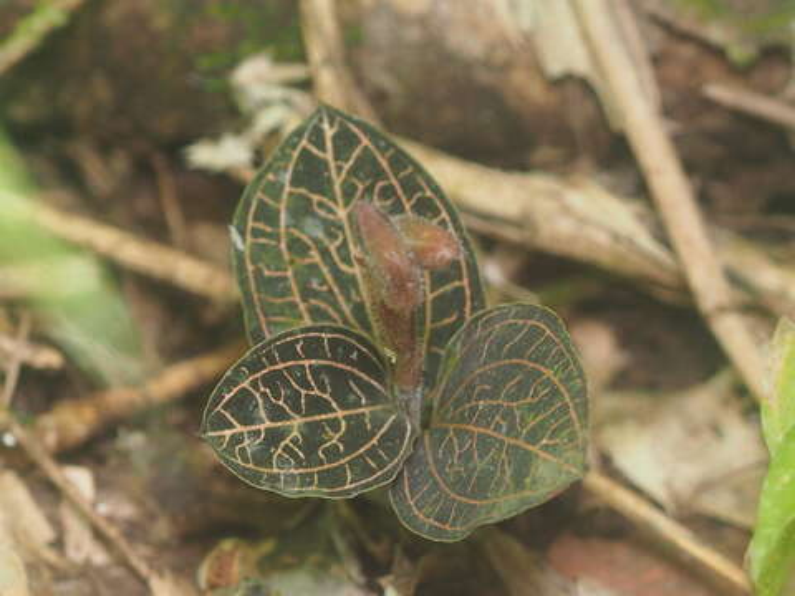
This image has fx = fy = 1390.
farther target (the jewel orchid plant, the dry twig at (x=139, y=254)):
The dry twig.
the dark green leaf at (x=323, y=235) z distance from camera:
27.9 centimeters.
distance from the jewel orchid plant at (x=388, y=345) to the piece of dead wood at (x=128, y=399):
9.3 centimeters.
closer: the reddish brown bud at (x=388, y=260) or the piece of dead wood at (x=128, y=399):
The reddish brown bud.
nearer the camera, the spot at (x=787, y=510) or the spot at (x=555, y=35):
The spot at (x=787, y=510).
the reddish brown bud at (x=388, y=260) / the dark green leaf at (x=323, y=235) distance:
3.5 centimeters.
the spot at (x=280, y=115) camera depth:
36.4 centimeters.
